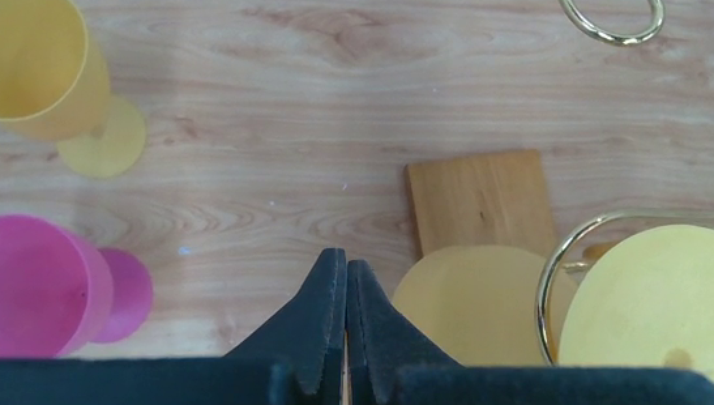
* **distance camera to pixel (202,226):** 18.5 inches
* **pixel (517,12) depth:** 21.5 inches
* **larger camera distance pixel (380,320) or pixel (458,29):** pixel (458,29)
* **depth of pixel (670,136):** 21.5 inches
* **camera depth of pixel (531,196):** 19.4 inches
* **pixel (293,120) depth value:** 19.6 inches
* **direct distance pixel (458,29)–pixel (202,226):** 11.7 inches
